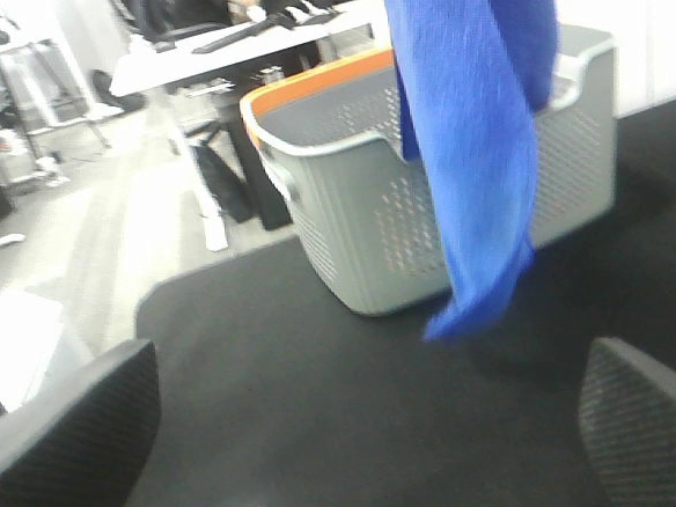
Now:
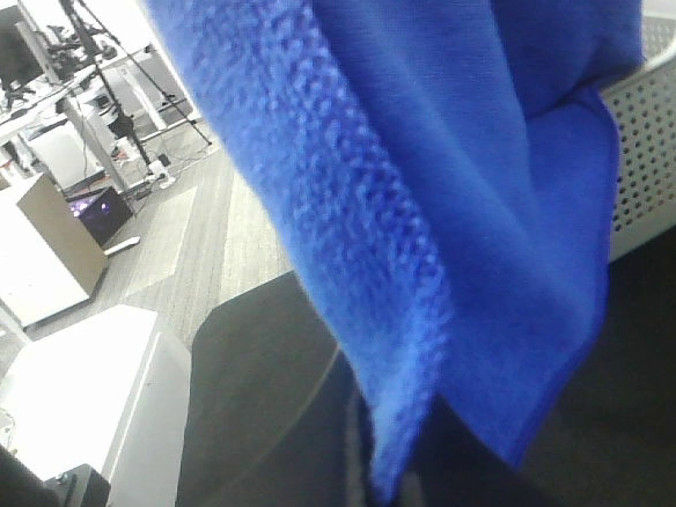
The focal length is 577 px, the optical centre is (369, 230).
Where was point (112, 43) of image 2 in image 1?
[8, 28]
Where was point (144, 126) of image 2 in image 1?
[33, 120]
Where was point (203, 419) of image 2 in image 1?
[160, 364]
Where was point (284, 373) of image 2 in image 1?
[238, 327]
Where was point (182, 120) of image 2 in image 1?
[79, 119]
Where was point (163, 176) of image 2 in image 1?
[53, 174]
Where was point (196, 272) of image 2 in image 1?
[86, 274]
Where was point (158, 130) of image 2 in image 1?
[49, 126]
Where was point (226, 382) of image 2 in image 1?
[181, 335]
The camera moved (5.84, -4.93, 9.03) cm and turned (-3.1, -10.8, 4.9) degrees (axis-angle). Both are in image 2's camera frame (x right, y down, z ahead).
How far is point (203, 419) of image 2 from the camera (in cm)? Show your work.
Same point in image 1: (160, 364)
Lens distortion: small
Without the rotation = (160, 364) rotated by (3.1, 10.8, -4.9) degrees = (288, 338)
Disparity in x = 288 - 203 = 85 px
Pixels from centre = 288 - 369 = -81 px
Depth = (focal length * move right - pixels from centre * move ahead) / disparity = (577 * 5.84 - (-81) * 9.03) / 85 = (3369.68 - (-731.43)) / 85 = 4101.11 / 85 = 48.2 cm
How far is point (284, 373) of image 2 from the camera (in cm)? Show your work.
Same point in image 1: (238, 327)
Lens distortion: small
Without the rotation = (238, 327) rotated by (3.1, 10.8, -4.9) degrees = (357, 299)
Disparity in y = 299 - 373 = -74 px
Pixels from centre = 299 - 230 = 69 px
Depth = (focal length * move down - pixels from centre * move ahead) / disparity = (577 * (-4.93) - 69 * 9.03) / (-74) = (-2844.61 - 623.07) / (-74) = -3467.68 / (-74) = 46.9 cm
